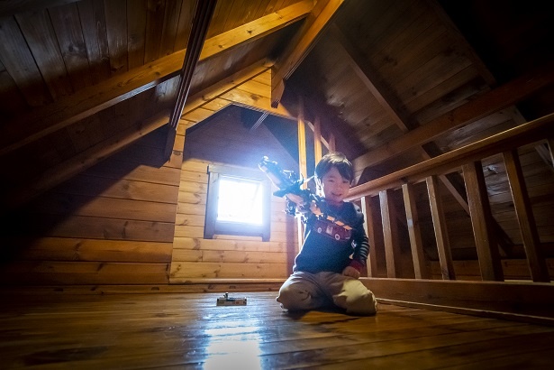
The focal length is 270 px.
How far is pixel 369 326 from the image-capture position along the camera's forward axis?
96 cm

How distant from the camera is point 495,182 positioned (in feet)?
8.92

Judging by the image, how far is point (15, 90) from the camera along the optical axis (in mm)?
1240

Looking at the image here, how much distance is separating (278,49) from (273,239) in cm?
236

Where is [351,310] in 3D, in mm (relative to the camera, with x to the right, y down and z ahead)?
(331, 556, 1202)

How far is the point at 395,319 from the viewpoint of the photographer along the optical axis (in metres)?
1.08

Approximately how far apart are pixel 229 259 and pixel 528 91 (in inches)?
124

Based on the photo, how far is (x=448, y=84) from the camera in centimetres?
243

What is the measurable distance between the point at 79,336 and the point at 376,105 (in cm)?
297

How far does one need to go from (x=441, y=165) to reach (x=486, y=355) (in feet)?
3.56

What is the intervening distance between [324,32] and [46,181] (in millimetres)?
2539

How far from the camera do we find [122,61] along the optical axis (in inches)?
61.5

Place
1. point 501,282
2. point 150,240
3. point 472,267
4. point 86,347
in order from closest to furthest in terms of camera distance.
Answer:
point 86,347 → point 501,282 → point 150,240 → point 472,267

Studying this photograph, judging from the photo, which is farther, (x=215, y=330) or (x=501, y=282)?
(x=501, y=282)

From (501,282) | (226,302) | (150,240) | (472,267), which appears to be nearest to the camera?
(501,282)

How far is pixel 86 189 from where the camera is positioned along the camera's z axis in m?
2.42

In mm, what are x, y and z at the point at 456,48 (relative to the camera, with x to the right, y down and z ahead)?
(1464, -1114, 2217)

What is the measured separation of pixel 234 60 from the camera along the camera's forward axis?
273 cm

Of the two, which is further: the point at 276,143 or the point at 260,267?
the point at 276,143

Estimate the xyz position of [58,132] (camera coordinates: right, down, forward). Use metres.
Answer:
(-1.43, -0.34, 1.77)

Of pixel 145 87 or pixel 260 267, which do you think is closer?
pixel 145 87

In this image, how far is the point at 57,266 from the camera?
7.20ft

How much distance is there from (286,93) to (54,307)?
295 cm
